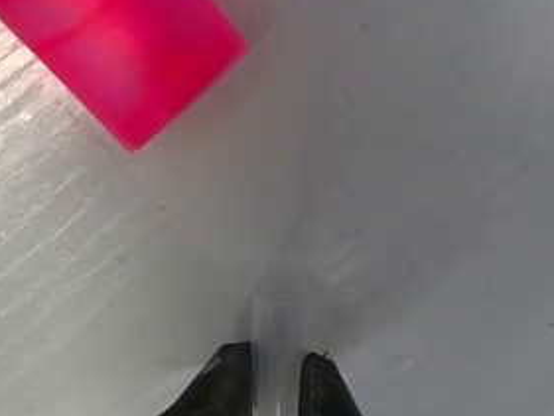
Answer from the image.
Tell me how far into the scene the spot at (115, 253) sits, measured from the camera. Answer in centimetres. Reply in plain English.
The spot at (115, 253) sits about 14.3 cm away.
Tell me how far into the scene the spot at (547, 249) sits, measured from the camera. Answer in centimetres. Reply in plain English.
The spot at (547, 249) sits about 15.2 cm away.
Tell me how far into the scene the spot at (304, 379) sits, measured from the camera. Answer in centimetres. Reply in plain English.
The spot at (304, 379) sits about 13.0 cm away.
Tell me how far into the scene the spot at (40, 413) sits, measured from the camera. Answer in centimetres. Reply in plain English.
The spot at (40, 413) sits about 15.2 cm away.
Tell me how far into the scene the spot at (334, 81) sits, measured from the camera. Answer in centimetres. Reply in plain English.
The spot at (334, 81) sits about 13.8 cm away.
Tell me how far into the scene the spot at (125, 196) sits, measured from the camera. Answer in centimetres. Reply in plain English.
The spot at (125, 196) sits about 14.0 cm away.
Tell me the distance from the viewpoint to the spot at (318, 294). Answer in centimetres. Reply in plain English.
15.0 cm from the camera.
